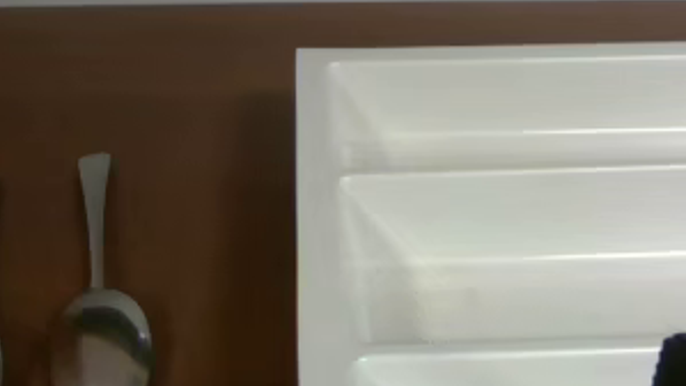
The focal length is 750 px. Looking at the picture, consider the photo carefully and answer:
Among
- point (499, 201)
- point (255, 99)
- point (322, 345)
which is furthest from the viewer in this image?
point (255, 99)

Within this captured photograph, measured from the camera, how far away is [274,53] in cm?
54.3

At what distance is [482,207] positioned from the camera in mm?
352

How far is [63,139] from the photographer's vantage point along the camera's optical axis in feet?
1.483

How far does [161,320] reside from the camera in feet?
1.103

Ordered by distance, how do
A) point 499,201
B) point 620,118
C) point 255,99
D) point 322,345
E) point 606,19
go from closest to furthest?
point 322,345 < point 499,201 < point 620,118 < point 255,99 < point 606,19

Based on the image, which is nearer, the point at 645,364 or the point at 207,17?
the point at 645,364

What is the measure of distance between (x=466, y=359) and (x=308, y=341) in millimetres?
54

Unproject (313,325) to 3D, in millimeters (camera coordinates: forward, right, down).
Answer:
(268, -11, 46)

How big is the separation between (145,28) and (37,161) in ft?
0.611

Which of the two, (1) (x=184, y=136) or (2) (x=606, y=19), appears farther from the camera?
(2) (x=606, y=19)

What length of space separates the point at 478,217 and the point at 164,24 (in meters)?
0.342

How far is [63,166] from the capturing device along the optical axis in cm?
43.0

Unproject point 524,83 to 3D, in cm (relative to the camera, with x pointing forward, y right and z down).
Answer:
(43.2, 10.4, -6.4)

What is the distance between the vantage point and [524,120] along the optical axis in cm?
44.6

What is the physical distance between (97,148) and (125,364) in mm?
184

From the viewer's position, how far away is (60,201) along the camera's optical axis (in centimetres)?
40.4

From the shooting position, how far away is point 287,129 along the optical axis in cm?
46.2

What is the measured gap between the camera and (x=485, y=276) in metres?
0.365

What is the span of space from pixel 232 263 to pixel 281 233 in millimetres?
31

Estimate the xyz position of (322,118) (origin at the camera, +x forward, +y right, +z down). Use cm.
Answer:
(37.2, -1.1, -3.8)

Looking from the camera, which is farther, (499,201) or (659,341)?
(499,201)

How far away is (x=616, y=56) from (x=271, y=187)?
0.690 feet
